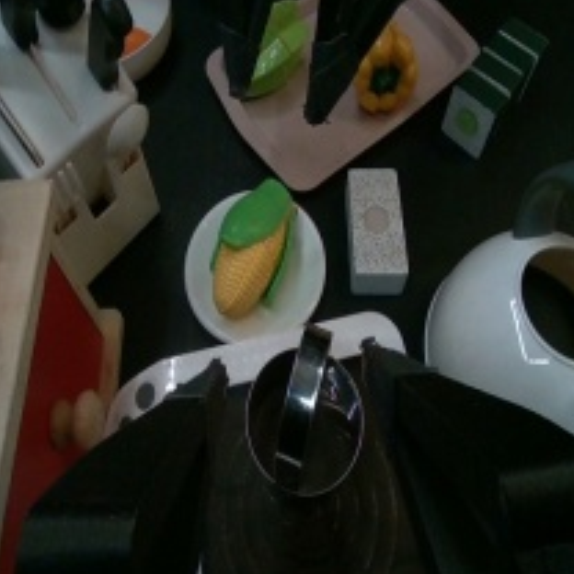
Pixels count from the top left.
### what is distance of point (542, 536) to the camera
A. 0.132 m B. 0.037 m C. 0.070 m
C

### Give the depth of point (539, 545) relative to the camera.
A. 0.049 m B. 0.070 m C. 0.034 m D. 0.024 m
B

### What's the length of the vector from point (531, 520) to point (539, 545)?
0.004 m

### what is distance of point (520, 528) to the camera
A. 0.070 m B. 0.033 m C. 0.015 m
A

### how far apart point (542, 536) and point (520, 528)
0.004 m

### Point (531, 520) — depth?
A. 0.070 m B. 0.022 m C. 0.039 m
A

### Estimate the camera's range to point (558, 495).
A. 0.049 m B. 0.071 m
B

